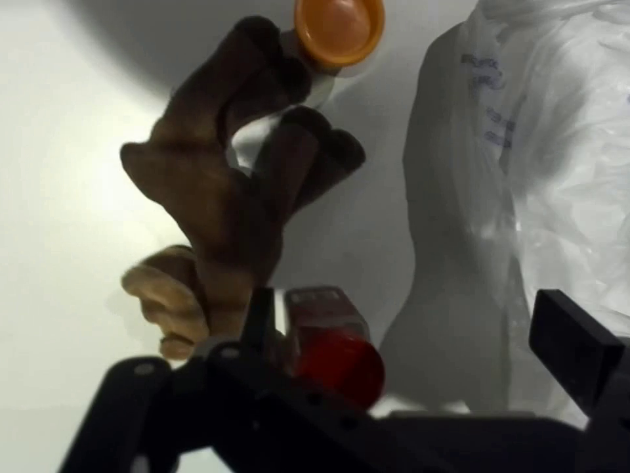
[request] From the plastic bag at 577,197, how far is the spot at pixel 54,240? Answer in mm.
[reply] 366 mm.
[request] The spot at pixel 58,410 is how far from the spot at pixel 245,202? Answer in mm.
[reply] 205 mm.
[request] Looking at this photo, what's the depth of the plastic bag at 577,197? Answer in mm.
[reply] 353 mm.
